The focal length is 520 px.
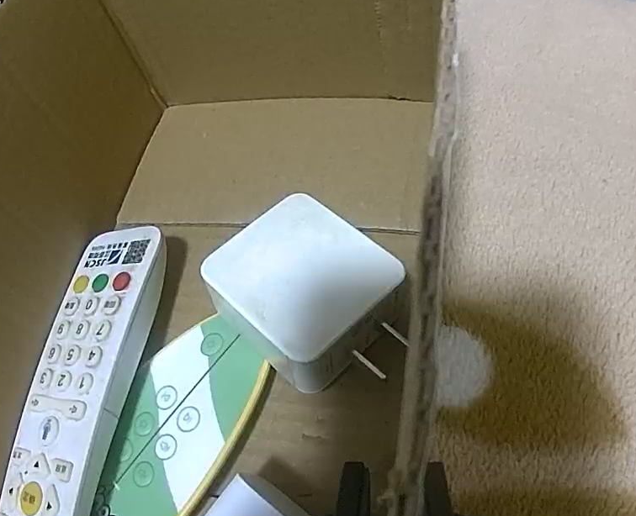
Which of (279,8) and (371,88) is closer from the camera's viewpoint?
(279,8)

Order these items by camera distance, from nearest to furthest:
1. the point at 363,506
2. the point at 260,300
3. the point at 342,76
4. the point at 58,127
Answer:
the point at 363,506 → the point at 260,300 → the point at 58,127 → the point at 342,76

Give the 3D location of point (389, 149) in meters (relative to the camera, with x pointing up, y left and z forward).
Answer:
(0.044, -0.028, 0.206)

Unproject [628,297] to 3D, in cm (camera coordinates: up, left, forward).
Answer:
(-1.1, -10.8, 15.8)

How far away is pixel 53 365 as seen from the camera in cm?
16.9

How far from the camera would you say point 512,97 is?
0.219 m

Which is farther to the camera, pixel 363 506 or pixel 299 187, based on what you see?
pixel 299 187

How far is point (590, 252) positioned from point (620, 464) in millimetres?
77

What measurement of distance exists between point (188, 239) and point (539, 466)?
153 mm

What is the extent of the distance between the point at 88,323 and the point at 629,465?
0.189m

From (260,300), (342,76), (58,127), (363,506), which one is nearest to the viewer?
(363,506)

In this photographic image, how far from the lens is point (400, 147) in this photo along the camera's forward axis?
0.205m

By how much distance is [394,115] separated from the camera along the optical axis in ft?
0.704

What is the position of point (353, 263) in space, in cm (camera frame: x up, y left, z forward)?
(-0.2, -1.1, 15.7)

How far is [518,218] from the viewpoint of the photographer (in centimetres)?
18.3

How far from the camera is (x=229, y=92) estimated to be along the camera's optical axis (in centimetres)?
23.5

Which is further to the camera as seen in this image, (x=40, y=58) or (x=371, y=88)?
(x=371, y=88)

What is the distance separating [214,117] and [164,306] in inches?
3.83

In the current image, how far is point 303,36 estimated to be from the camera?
0.648ft

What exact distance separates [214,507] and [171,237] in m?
0.115

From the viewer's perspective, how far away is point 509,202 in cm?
18.8

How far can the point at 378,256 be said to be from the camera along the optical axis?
15.7cm

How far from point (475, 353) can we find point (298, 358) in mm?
59
